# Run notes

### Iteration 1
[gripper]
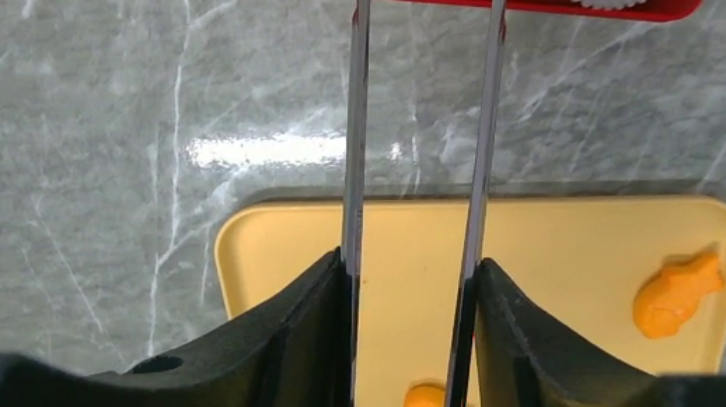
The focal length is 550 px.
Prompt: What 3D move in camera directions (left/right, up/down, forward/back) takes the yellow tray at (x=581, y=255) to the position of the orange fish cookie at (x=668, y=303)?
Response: right by 5.0 cm; down by 2.8 cm; back by 0.6 cm


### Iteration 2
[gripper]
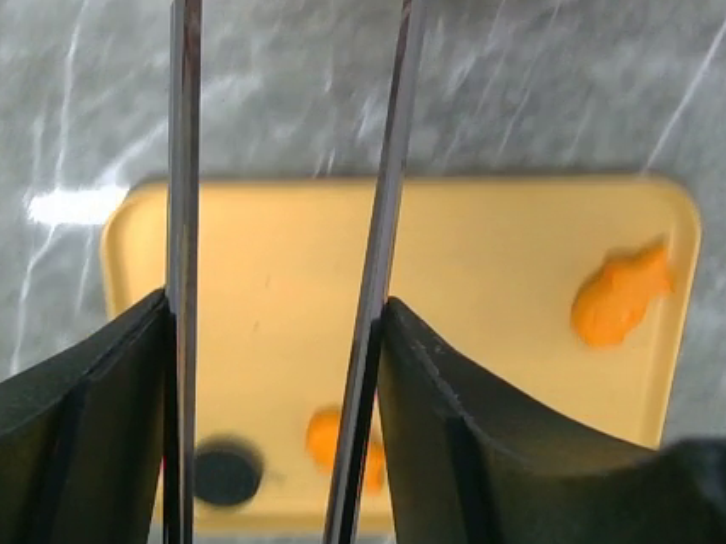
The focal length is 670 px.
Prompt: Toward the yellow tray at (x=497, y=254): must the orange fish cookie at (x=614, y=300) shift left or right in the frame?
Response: left

